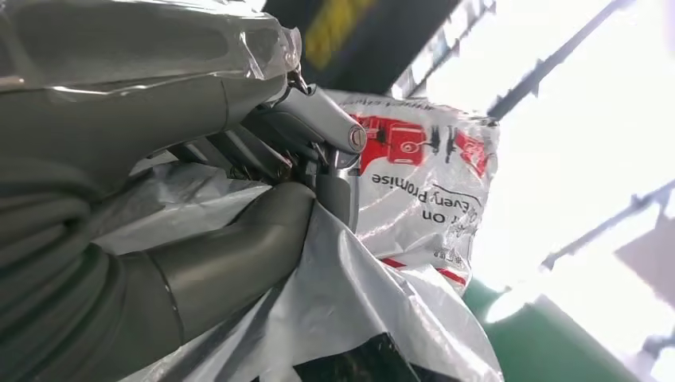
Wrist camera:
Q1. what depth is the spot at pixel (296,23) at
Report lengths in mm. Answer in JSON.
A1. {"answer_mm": 241}

